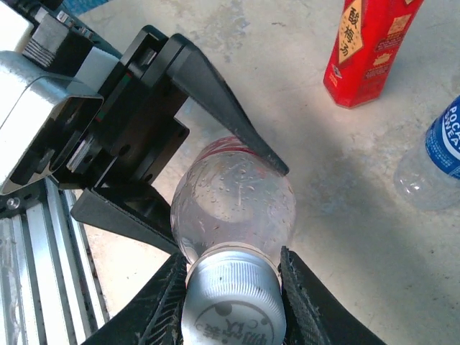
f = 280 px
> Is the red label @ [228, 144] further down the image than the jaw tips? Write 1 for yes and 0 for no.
0
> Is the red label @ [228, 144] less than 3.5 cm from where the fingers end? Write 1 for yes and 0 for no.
0
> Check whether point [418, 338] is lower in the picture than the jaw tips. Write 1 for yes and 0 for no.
1
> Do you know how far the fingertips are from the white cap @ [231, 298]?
0.8 in
